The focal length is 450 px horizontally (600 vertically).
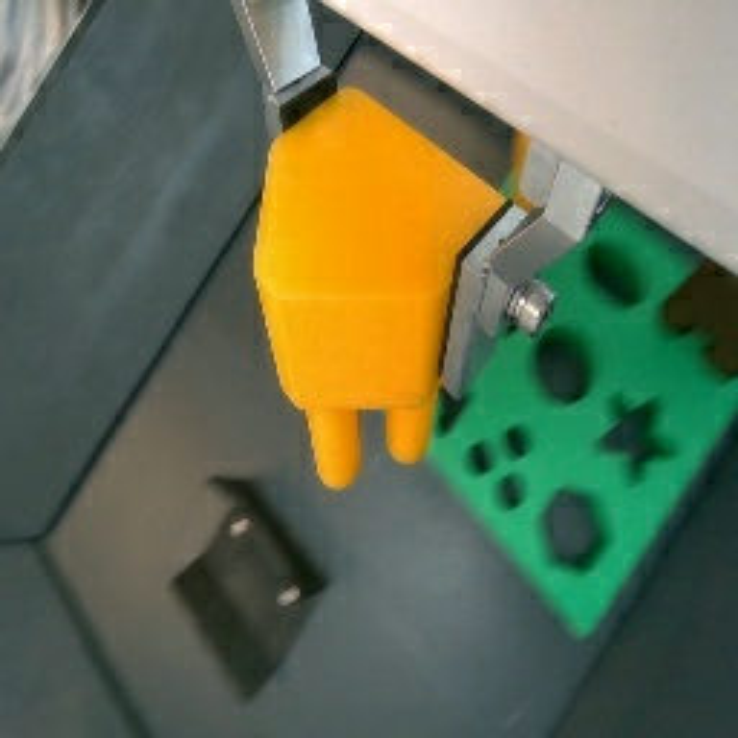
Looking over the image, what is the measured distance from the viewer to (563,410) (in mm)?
373

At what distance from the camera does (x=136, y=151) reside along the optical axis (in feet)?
1.59

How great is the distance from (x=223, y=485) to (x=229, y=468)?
7.3 centimetres

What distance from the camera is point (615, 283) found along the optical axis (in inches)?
15.78

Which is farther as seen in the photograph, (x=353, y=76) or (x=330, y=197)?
(x=353, y=76)

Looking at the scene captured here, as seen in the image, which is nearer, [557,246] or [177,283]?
[557,246]

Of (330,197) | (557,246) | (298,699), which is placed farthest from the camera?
(298,699)

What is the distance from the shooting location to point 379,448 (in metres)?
0.46

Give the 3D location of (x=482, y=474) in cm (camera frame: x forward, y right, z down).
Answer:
(38.7, 10.5, 6.8)

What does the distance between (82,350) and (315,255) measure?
19.56 inches

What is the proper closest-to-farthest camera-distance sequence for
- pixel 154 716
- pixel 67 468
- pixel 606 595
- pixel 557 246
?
pixel 557 246 < pixel 606 595 < pixel 154 716 < pixel 67 468

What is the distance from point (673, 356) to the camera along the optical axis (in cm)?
36.0

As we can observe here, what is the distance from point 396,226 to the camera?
116 millimetres

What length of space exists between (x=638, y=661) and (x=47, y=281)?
62.5 cm

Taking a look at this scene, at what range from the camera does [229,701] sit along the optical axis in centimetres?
45.3

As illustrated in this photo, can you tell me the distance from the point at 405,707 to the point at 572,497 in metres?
0.21

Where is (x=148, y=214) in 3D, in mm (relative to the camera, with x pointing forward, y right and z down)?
(500, -237, -129)

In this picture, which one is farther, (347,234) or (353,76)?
(353,76)

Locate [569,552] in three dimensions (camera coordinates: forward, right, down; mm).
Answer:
(398, 186, 122)

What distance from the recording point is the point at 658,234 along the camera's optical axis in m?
0.39

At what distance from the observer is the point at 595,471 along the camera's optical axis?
36.0 centimetres

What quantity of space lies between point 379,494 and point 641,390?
24.1cm

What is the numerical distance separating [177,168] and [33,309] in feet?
0.63
